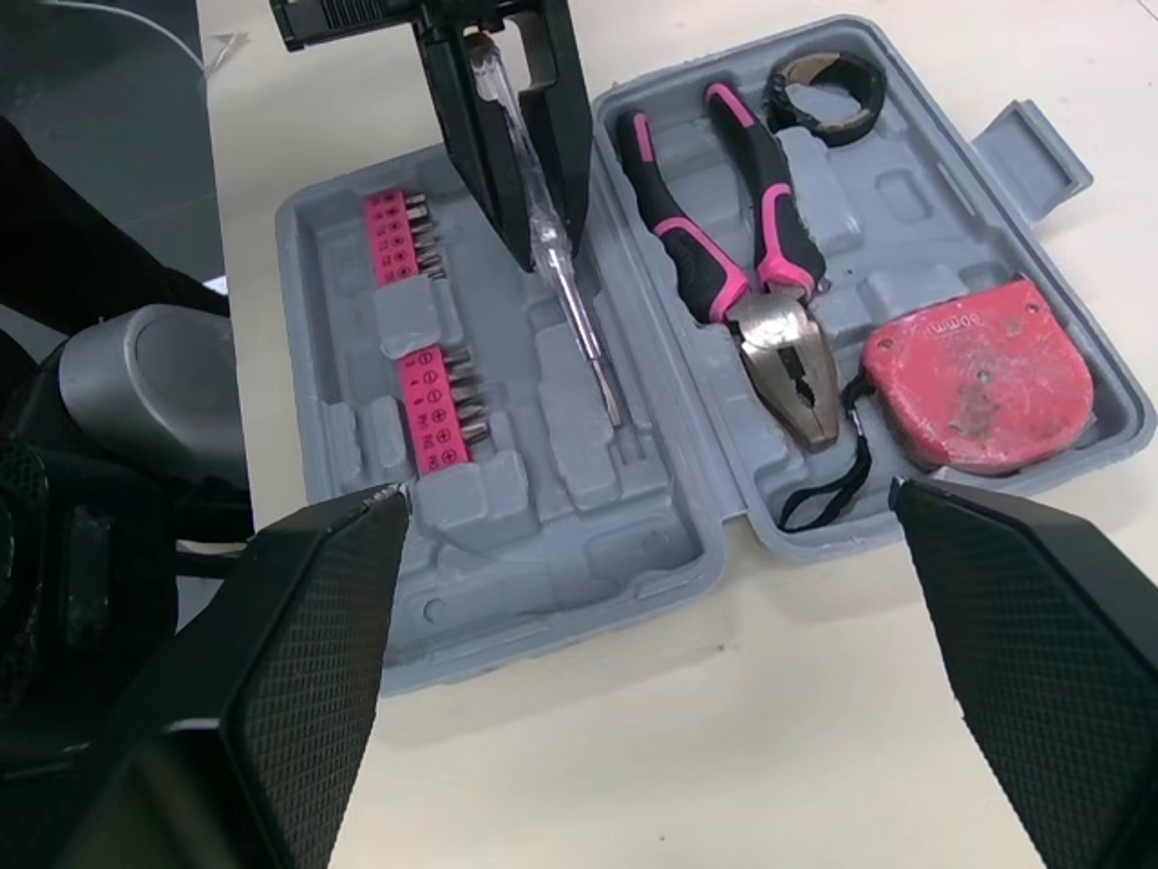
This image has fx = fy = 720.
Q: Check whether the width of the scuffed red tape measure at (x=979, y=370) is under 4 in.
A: Yes.
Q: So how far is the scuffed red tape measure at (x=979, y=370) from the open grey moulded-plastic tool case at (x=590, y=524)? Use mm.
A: 125 mm.
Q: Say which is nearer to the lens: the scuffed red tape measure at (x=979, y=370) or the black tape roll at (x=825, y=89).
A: The scuffed red tape measure.
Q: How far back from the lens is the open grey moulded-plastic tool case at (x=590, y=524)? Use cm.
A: 21.9 cm.
